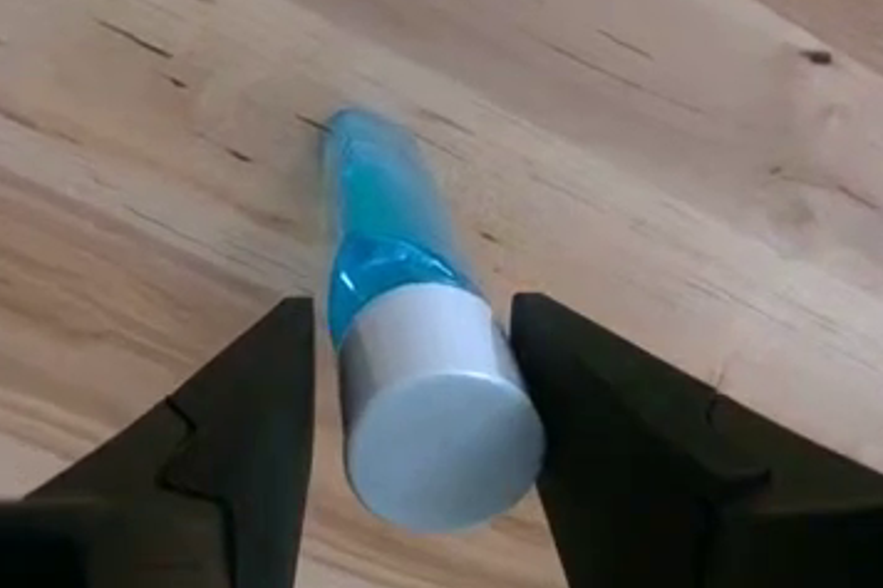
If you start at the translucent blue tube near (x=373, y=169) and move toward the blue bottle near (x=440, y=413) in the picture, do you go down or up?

Down

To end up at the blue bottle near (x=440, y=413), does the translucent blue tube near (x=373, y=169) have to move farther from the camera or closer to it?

Closer

